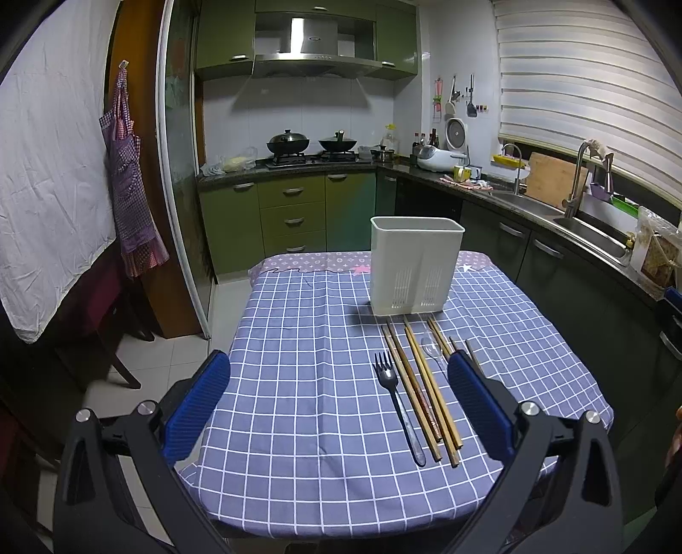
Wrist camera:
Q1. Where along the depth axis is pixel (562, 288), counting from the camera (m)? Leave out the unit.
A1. 0.666

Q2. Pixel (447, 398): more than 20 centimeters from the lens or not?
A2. Yep

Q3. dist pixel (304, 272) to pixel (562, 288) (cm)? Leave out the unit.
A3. 86.6

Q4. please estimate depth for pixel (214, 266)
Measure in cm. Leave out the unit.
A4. 179.5

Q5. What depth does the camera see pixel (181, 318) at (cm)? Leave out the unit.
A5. 130.2

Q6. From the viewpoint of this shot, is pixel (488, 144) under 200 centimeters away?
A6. Yep

